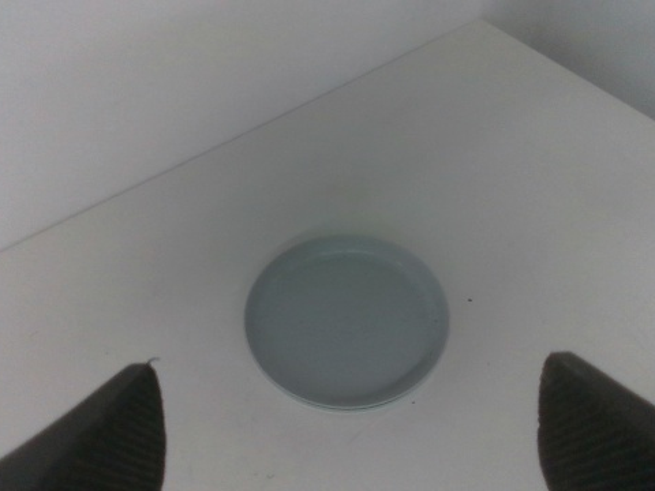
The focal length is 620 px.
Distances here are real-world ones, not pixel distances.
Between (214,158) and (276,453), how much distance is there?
1.218ft

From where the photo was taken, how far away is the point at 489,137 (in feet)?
2.424

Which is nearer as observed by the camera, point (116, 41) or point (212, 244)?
point (116, 41)

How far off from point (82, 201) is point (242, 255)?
7.31 inches

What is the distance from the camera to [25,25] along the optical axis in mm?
524

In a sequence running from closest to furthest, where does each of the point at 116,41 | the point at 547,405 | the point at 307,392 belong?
the point at 547,405
the point at 307,392
the point at 116,41

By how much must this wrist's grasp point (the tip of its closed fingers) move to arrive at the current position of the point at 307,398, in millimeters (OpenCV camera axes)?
(-22, 102, 415)

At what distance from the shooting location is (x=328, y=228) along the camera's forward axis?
672mm

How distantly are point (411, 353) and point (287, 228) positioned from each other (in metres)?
0.201

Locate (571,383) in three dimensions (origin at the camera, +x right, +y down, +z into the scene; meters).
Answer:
(0.041, 0.023, 0.104)

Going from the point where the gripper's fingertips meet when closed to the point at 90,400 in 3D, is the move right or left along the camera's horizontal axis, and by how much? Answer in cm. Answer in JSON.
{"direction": "left", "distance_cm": 4.3}

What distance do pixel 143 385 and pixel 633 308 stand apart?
0.578 m

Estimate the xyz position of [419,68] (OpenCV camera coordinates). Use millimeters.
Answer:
(124, -238, 833)

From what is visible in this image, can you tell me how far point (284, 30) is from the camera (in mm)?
700

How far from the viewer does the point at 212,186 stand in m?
0.714

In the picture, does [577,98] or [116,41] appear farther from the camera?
[577,98]

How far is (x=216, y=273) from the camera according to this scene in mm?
636

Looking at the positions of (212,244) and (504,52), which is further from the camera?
(504,52)

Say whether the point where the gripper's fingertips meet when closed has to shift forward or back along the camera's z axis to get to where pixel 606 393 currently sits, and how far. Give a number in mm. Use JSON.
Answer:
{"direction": "back", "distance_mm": 22}

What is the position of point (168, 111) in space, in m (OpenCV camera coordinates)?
(-0.171, -0.145, 0.669)

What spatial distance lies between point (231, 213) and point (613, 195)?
1.372 ft

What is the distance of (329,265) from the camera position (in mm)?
634

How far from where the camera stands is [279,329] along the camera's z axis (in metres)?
0.587

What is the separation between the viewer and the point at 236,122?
0.741 meters

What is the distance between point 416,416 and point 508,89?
463 millimetres

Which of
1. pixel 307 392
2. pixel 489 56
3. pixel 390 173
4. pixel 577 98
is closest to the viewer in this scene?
pixel 307 392

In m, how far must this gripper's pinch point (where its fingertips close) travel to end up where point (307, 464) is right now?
0.410
